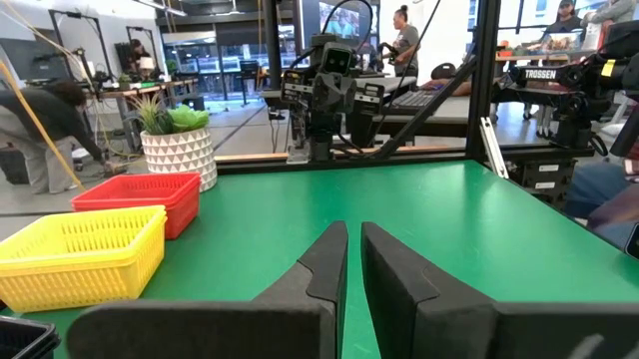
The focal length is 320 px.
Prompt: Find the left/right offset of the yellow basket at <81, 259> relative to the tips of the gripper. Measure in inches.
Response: Best guess: 10 in to the left.

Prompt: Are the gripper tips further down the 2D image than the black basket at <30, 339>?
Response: No.

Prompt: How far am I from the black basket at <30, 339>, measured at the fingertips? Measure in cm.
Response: Around 27 cm to the black basket at <30, 339>.

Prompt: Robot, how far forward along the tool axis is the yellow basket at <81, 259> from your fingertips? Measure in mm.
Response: Around 170 mm forward.

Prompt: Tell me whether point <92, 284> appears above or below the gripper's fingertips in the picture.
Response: In the picture, point <92, 284> is below the gripper's fingertips.

